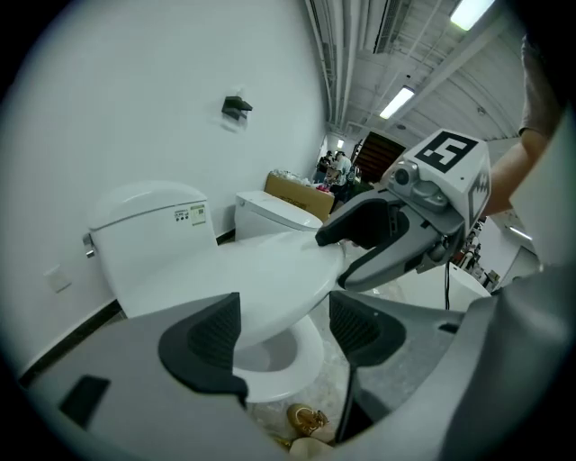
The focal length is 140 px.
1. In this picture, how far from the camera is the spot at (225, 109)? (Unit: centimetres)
In this image, the depth of the spot at (225, 109) is roughly 60.9 centimetres.
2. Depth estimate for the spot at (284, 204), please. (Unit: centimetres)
Along the camera's viewing axis, the spot at (284, 204) is 116.3 centimetres out.
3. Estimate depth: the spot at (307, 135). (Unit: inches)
The spot at (307, 135) has a depth from the camera of 92.4 inches.
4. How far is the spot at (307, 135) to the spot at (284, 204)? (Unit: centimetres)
The distance from the spot at (307, 135) to the spot at (284, 204) is 204.0 centimetres.
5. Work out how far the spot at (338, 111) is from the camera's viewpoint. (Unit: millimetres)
In this image, the depth of the spot at (338, 111) is roughly 2664 millimetres.
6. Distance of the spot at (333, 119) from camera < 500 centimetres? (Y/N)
Y
